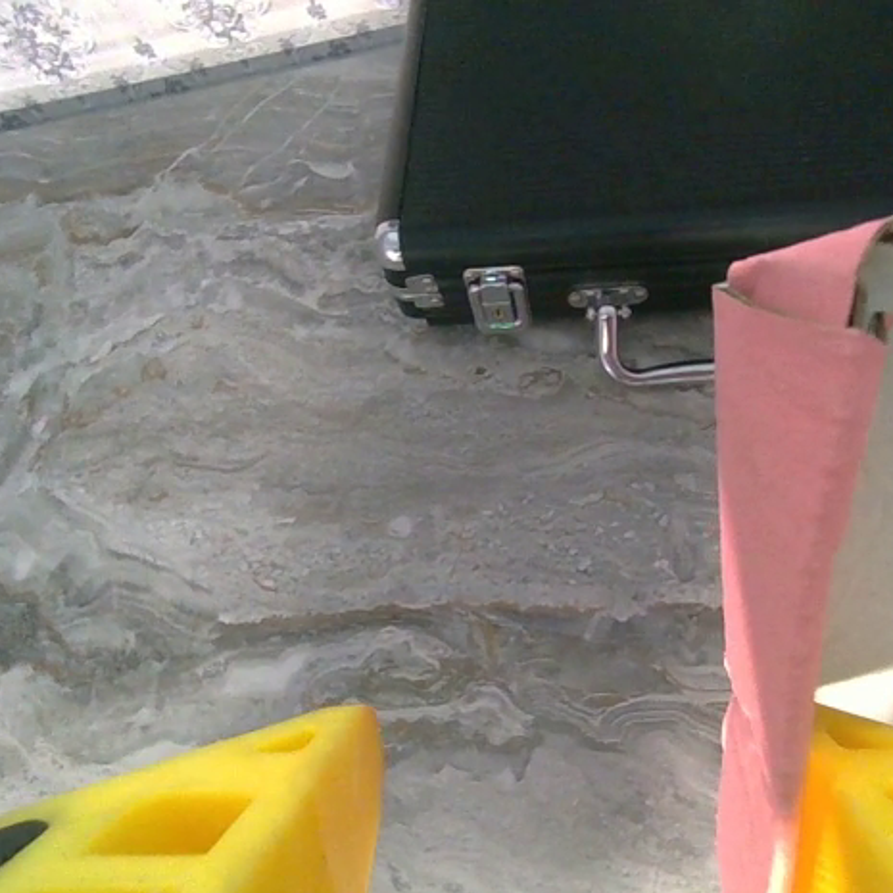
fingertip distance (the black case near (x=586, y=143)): 0.301 metres.
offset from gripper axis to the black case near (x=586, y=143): Right by 0.009 metres; up by 0.056 metres.
